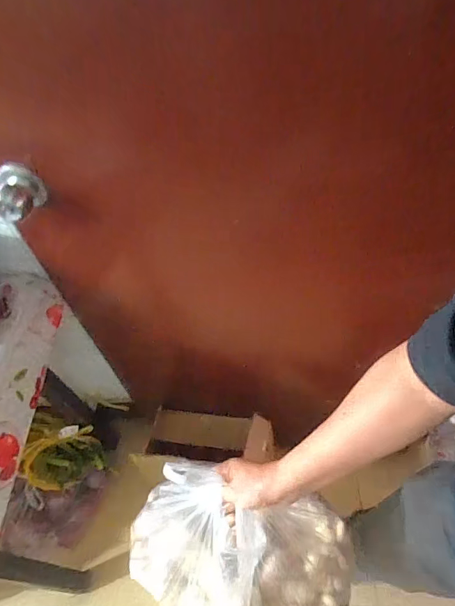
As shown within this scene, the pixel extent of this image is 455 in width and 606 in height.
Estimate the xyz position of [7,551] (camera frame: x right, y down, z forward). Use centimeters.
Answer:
(-57.8, 66.8, 115.6)

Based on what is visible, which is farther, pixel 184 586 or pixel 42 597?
pixel 42 597

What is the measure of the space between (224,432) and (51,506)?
530 millimetres

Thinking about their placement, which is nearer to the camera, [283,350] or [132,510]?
[283,350]

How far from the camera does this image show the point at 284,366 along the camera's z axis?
3.896 feet

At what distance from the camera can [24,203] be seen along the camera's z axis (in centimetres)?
65.1

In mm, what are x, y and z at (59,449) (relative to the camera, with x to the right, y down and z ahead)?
(-478, 430, 1242)

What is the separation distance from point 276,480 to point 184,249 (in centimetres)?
75.6

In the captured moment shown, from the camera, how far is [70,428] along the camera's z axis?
125.6 centimetres

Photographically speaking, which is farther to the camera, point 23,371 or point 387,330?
point 387,330

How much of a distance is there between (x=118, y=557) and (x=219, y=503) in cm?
90.2

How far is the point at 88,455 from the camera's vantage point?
4.199 feet

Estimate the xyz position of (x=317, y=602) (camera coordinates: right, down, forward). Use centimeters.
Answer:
(13.4, 43.7, 57.3)

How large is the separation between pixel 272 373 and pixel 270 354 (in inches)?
2.62

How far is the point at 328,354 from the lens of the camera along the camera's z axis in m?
1.16

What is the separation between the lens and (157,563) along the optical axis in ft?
2.04

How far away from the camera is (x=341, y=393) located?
1199mm

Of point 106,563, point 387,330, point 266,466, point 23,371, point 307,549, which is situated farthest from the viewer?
point 106,563

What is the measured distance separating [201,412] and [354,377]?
473mm

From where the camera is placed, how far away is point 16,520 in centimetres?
117.7

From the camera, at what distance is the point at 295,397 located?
1.22 meters

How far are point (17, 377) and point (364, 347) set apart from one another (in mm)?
853

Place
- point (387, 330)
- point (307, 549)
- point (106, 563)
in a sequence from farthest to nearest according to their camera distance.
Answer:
point (106, 563)
point (387, 330)
point (307, 549)
